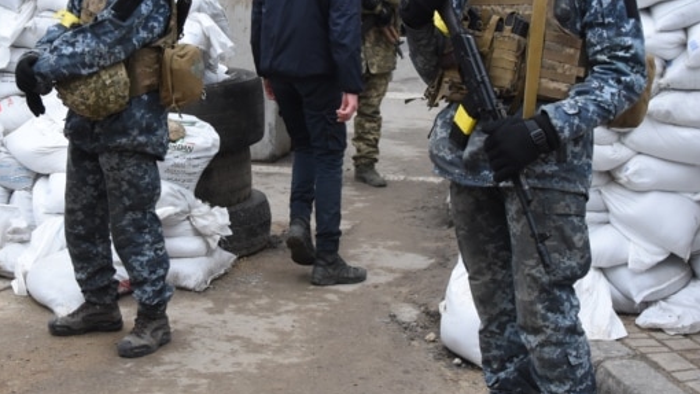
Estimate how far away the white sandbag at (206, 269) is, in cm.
575.0
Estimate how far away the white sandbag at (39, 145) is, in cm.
601.2
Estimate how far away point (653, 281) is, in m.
4.867
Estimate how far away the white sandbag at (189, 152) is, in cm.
575.4
